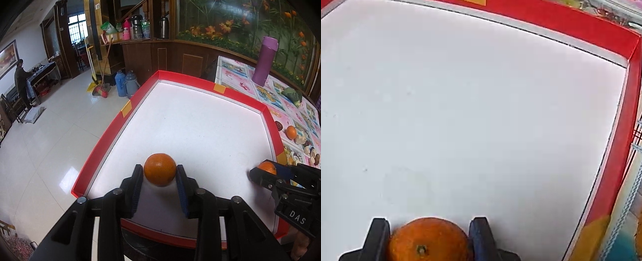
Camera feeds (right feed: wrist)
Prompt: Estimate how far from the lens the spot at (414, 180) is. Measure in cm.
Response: 14.2 cm.

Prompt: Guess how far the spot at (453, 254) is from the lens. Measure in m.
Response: 0.095 m.

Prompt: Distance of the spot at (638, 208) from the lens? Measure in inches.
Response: 5.5 in.

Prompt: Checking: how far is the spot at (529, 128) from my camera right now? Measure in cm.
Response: 16.1 cm.

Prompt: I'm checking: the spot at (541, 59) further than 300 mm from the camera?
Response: No.

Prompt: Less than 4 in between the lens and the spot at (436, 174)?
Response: No.

